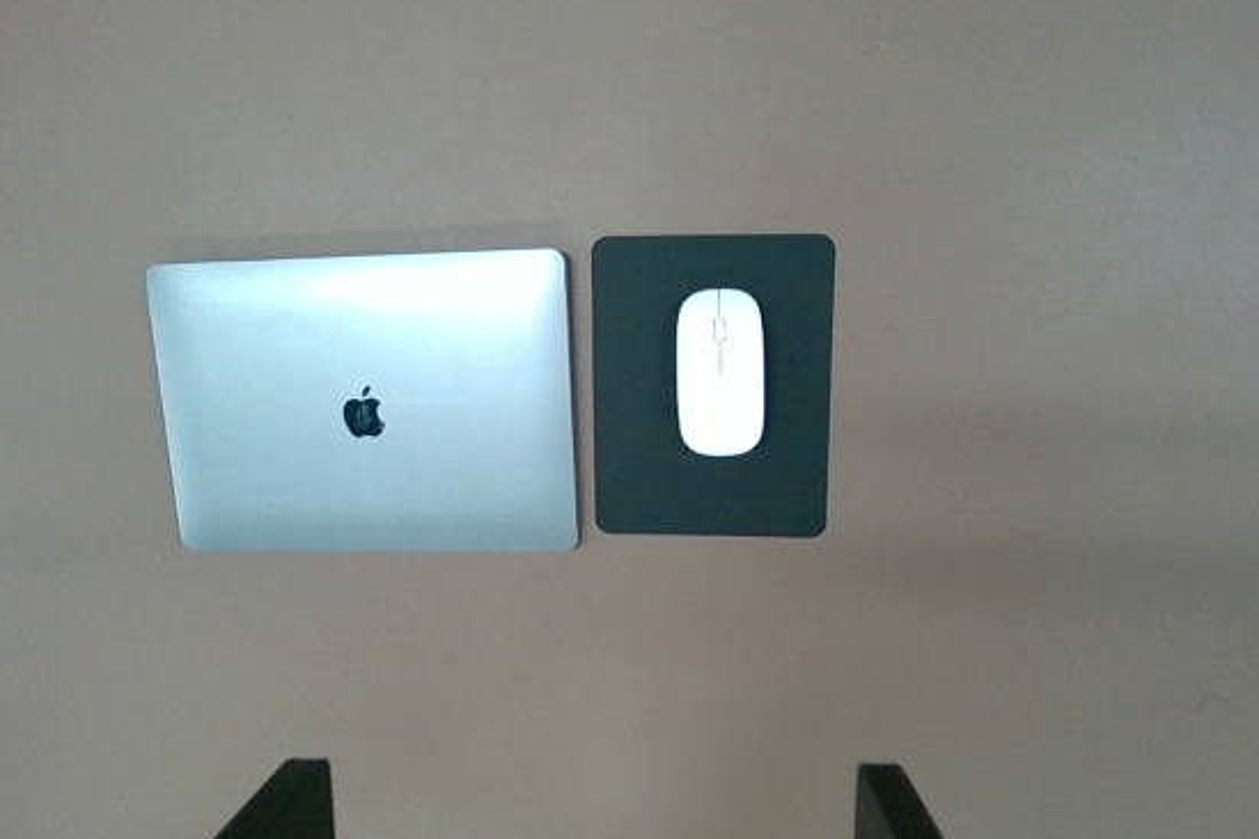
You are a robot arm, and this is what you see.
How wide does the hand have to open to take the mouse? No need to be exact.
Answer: 6 cm
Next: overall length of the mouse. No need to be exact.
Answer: 11 cm
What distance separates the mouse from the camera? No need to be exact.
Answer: 59 cm
